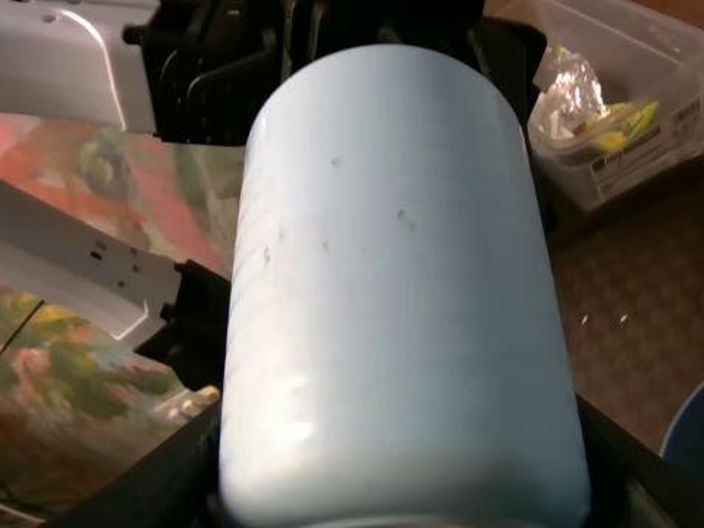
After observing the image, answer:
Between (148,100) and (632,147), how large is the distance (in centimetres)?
33.7

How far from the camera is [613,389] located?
12.25 inches

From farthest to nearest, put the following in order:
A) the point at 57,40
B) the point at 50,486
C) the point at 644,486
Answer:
the point at 50,486 → the point at 57,40 → the point at 644,486

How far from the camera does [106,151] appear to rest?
0.951 meters

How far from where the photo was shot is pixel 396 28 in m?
0.145

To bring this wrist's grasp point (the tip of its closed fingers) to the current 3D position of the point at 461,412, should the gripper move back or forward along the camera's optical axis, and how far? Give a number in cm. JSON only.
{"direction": "back", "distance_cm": 3.0}

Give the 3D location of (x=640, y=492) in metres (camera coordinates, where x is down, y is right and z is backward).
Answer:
(0.030, 0.038, -0.059)

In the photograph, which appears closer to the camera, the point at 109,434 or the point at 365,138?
the point at 365,138

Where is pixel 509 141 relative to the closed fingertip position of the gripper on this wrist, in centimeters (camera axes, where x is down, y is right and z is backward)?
(-6.0, 2.6, -0.1)

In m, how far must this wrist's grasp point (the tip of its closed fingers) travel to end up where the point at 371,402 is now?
0.034

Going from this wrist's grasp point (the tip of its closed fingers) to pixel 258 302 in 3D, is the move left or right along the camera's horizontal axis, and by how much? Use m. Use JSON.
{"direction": "left", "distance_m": 0.022}

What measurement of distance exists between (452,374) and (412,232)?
0.023m

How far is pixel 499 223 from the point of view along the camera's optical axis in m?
0.082

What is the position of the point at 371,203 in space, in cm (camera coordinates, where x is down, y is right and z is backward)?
(-1.0, 0.3, -7.7)

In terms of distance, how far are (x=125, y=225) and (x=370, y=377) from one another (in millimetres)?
1094

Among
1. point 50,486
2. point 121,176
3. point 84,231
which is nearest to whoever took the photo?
point 84,231

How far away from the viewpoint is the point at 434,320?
2.76 inches

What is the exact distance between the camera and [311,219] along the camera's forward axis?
0.079m

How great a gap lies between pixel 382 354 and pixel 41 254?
0.340 meters

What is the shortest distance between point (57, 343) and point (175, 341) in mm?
1080

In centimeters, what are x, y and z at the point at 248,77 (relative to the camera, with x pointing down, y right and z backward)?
(-8.7, -4.8, -22.4)

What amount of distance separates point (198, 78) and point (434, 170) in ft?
0.596

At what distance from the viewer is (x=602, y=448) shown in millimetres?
70

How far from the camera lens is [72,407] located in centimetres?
141.2

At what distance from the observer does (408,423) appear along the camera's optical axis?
0.209 ft

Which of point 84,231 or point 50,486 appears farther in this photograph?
point 50,486

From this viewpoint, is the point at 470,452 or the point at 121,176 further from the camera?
the point at 121,176
